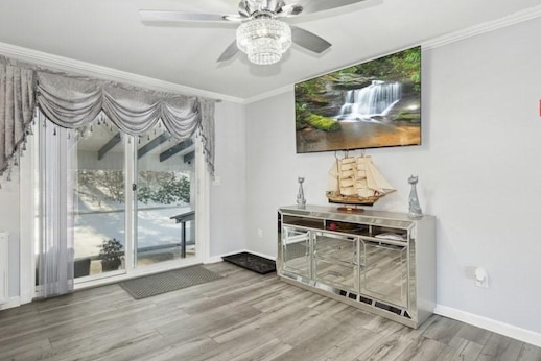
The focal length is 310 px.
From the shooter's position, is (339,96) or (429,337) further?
(339,96)

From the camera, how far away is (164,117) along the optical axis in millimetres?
3831

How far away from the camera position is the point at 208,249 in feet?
14.4

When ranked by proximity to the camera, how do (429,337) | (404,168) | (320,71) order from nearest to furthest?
(429,337) < (404,168) < (320,71)

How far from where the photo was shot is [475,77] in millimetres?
2509

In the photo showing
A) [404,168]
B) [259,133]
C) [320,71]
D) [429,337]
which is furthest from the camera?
[259,133]

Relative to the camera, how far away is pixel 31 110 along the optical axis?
9.74 feet

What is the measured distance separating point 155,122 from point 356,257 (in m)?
2.80

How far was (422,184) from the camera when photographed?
9.28 feet

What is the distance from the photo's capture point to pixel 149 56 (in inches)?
124

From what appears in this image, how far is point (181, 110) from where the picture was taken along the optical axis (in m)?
4.00

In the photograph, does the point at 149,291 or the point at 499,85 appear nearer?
the point at 499,85

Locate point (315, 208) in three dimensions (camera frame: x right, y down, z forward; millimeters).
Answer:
(521, 313, 3484)

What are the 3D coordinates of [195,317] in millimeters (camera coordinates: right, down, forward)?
(-663, 1219, 2752)

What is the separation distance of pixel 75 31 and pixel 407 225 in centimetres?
324

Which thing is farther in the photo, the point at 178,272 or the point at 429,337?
the point at 178,272

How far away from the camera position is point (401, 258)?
2.56 metres

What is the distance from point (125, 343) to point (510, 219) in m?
3.10

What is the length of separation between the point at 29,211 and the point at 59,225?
288 mm

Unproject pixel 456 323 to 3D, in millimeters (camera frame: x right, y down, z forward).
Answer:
(1575, 1210, 2564)

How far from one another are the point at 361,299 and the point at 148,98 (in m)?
3.26

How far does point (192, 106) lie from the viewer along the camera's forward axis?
411 centimetres

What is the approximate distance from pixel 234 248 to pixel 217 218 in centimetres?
57
